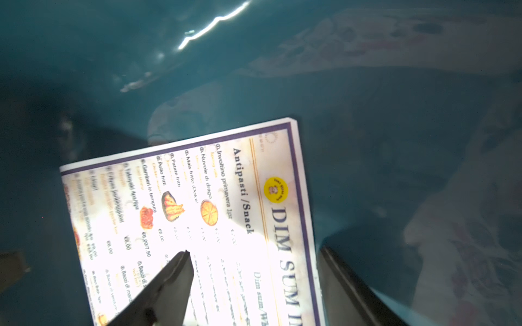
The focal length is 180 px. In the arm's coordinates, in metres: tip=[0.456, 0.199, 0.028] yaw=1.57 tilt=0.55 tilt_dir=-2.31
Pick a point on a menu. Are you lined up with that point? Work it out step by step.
Menu: at (211, 195)
Going straight down, the gripper lands at: (262, 251)
Error right in the picture ≈ -0.032 m
Error up in the picture ≈ 0.027 m
Picture right, in the arm's axes = (cos(yaw), sin(yaw)) = (cos(1.57), sin(1.57)) = (0.001, 1.000)
Picture up, in the arm's axes = (-sin(yaw), cos(yaw)) = (-1.000, 0.001)
Move = error right * picture right + error up * picture up = -0.032 * (0.001, 1.000) + 0.027 * (-1.000, 0.001) = (-0.027, -0.032) m
New position = tip + move = (0.456, 0.199) + (-0.027, -0.032) = (0.429, 0.167) m
Distance to move = sqrt((-0.027)^2 + (-0.032)^2) = 0.042 m
Lined up (within 0.02 m)? 0.042 >= 0.02, so no
